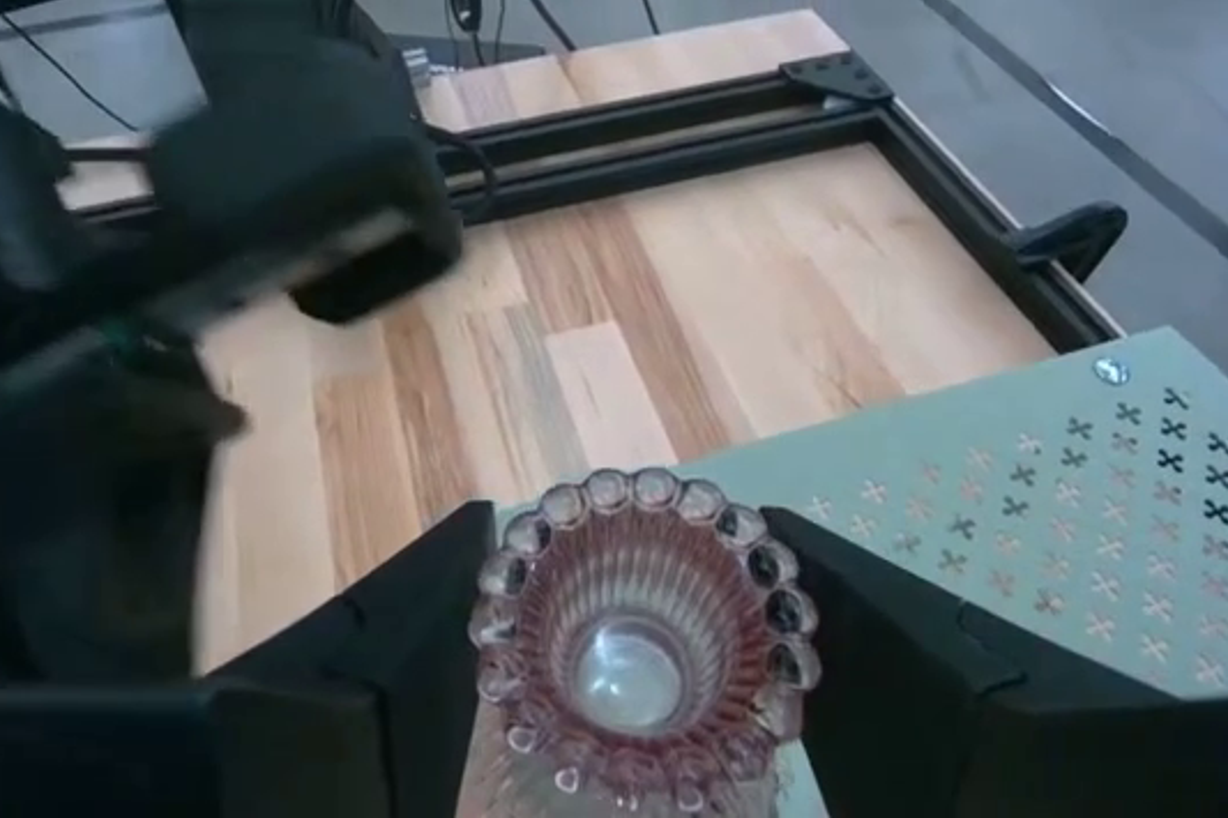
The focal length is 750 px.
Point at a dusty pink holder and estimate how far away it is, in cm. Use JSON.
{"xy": [643, 618], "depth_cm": 9.3}
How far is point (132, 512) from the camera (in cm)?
12.9
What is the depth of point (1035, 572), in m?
0.183
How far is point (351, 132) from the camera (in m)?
0.105
